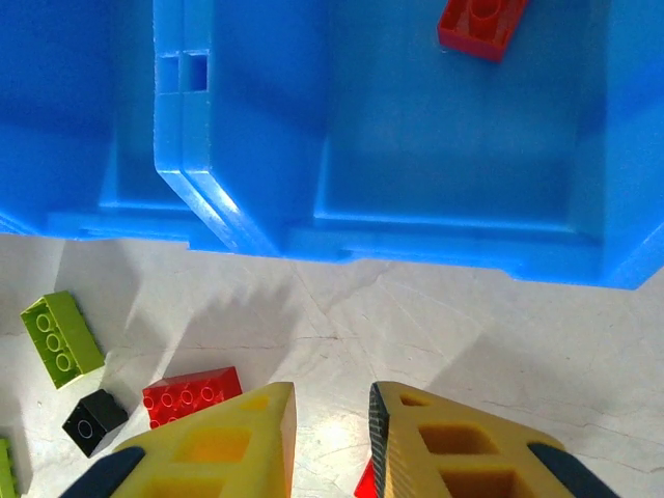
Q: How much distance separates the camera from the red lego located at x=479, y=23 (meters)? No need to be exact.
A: 0.18 m
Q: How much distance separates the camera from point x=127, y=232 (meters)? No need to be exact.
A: 0.22 m
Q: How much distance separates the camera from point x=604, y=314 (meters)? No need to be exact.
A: 0.20 m
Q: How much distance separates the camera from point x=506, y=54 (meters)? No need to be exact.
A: 0.20 m
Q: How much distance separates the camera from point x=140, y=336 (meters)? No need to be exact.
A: 0.29 m
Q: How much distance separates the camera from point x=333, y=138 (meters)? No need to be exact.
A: 0.23 m
